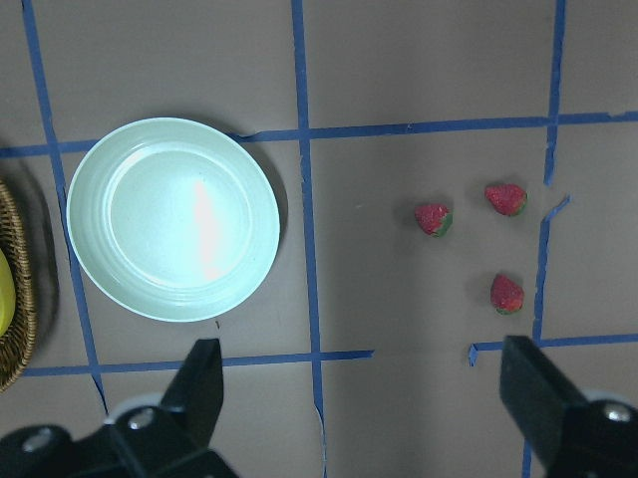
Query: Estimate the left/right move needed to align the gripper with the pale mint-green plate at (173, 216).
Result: Looks like 16.8 cm to the left.
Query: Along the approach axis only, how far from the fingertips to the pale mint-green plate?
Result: 29.8 cm in the pointing direction.
